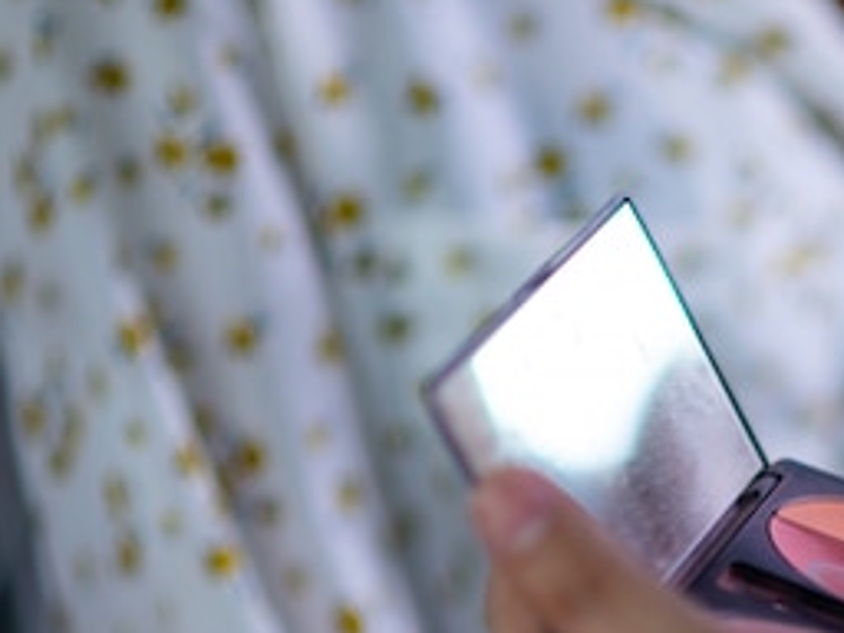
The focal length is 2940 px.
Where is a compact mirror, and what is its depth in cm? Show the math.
Position in the image: (604, 393)
Opposite edges: (522, 288), (707, 529)
Size in pixels = sqrt((707 - 522)^2 + (529 - 288)^2) = 304 px
Actual size: about 5.5 cm
Depth = focal length * actual size / size in pixels = 2940 * 5.5 / 304 = 53.2 cm
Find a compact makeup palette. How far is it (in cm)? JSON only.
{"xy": [746, 509], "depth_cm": 55.0}
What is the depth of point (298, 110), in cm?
67.2
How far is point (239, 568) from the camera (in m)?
0.669
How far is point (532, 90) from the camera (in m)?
0.699
